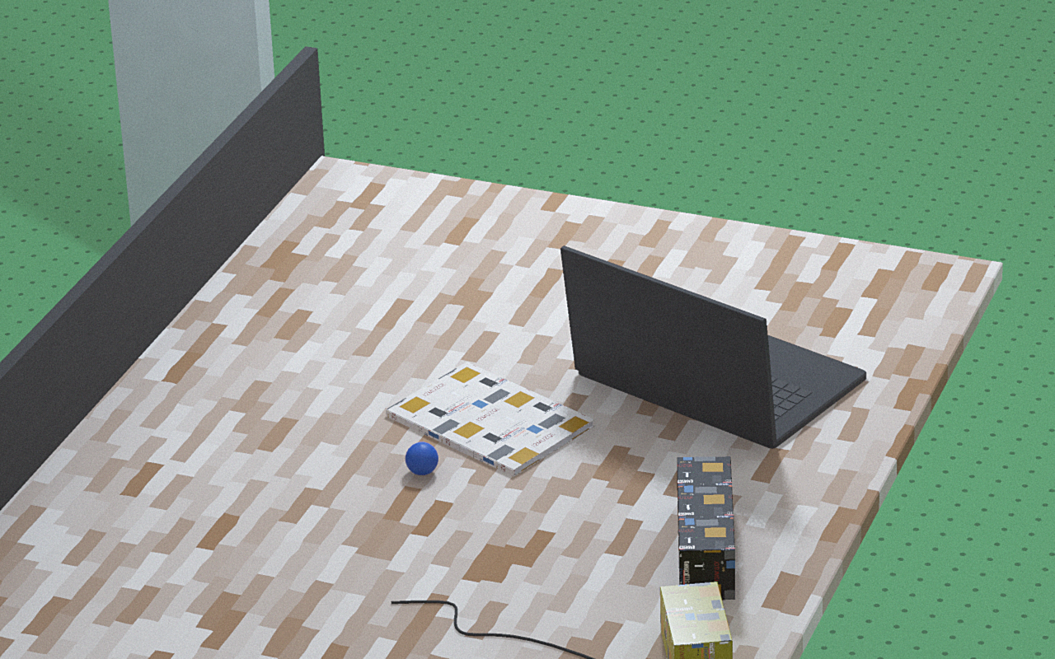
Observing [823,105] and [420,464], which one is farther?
[823,105]

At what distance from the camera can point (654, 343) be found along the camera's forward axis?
15.231ft

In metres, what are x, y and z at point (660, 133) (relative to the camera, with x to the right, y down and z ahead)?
(0.261, -0.384, 7.021)

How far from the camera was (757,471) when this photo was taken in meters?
4.57

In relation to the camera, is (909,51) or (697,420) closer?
(697,420)

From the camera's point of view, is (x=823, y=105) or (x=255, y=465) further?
(x=823, y=105)

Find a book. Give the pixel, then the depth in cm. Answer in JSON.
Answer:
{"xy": [489, 418], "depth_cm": 467.4}

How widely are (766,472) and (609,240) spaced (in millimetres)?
643

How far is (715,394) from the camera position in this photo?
4.62 metres

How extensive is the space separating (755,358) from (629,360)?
225mm

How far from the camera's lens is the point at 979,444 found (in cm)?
602.1

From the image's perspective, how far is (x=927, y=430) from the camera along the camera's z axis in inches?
238.71

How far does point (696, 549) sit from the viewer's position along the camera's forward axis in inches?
168.83

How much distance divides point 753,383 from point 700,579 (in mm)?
351

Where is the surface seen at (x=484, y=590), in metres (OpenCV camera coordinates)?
(-0.053, 0.318, 4.358)

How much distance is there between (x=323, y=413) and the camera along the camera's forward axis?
4.72 meters

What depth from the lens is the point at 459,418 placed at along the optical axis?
467.8 centimetres

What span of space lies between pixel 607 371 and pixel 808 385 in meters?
0.27
